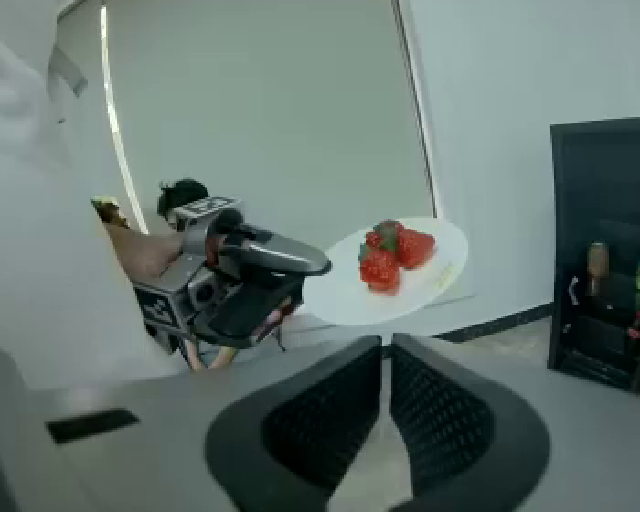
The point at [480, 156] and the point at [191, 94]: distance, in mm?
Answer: roughly 1428 mm
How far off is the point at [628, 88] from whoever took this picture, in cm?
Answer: roughly 67.3 cm
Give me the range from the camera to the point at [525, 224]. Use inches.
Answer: roughly 42.6 in
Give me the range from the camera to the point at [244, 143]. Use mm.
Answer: roughly 1268 mm
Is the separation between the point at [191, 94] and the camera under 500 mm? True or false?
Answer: false
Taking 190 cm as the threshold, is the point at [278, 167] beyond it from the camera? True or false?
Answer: false
